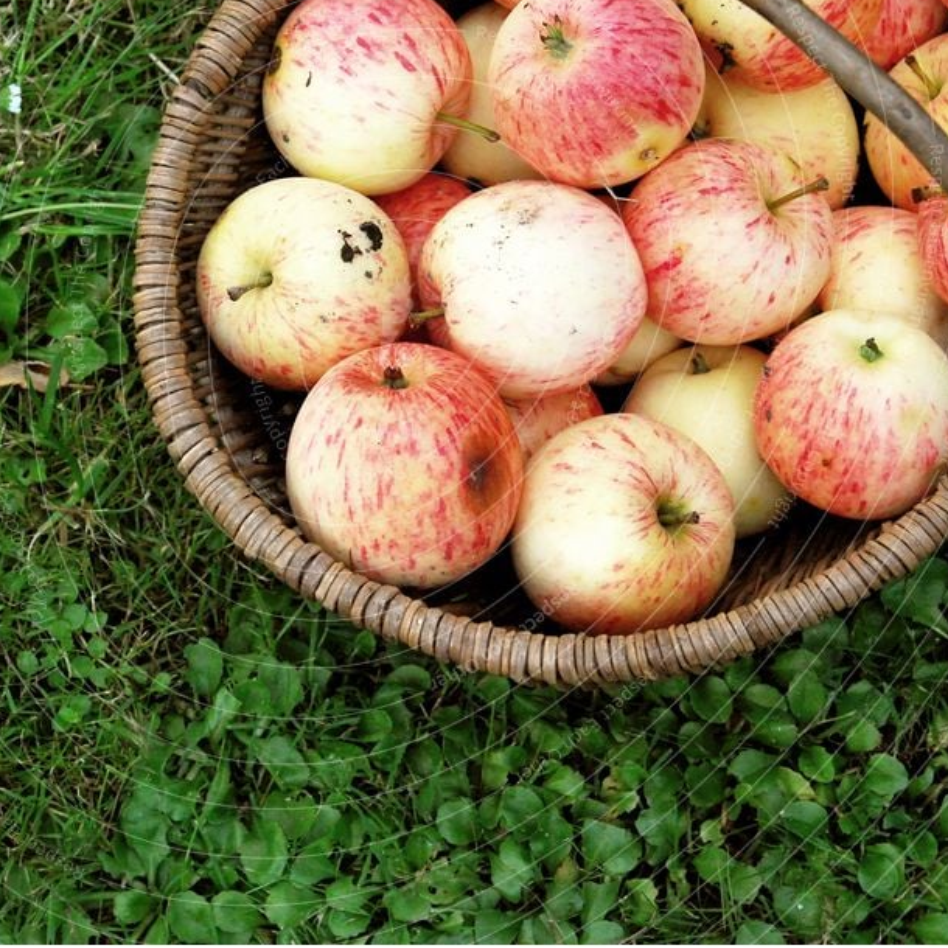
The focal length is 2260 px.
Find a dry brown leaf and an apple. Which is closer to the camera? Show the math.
Dry brown leaf: pixel (24, 376), depth: about 79.0 cm
Apple: pixel (404, 465), depth: about 64.4 cm
Comparison: 64.4 < 79.0
Closer: apple
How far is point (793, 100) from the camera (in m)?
0.711
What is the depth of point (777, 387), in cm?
67.1
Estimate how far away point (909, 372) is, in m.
0.659
